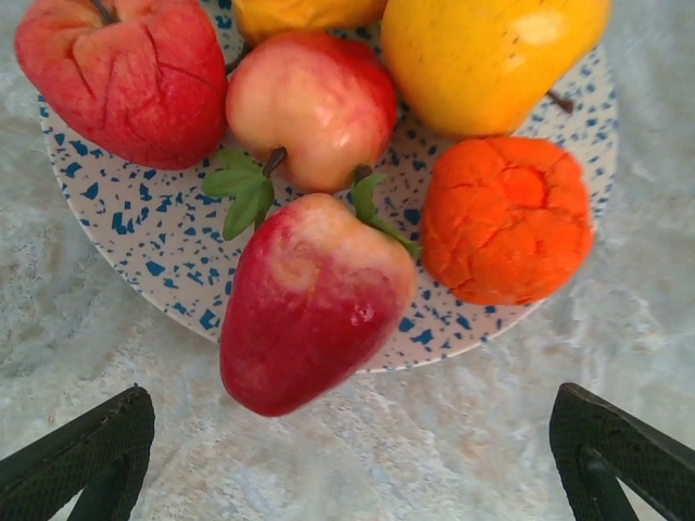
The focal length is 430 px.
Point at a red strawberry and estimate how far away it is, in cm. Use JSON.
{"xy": [315, 304], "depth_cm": 12.5}
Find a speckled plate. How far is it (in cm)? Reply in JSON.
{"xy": [136, 223], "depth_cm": 16.5}
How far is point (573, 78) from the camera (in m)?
0.209
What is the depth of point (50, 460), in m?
0.064
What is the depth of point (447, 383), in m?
0.180
